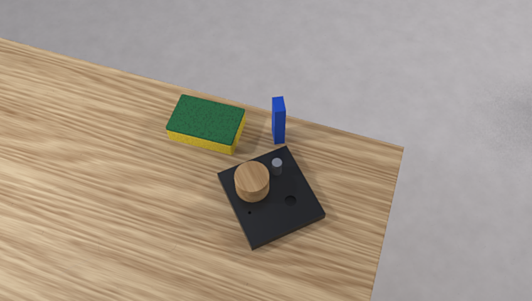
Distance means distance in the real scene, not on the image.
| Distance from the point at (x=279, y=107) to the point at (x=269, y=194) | 5.3 in |
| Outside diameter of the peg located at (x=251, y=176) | 2.1 in |
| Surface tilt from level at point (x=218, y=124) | 0° |
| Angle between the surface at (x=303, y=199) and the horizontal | 0° |
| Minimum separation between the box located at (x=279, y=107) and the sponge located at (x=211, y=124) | 1.9 in |
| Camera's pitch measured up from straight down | 31° |
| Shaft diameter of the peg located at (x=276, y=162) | 0.6 in |
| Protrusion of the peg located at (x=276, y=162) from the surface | 1.1 in |
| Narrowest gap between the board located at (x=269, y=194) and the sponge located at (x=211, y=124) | 1.2 in |
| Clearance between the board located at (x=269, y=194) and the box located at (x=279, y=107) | 0.5 in |
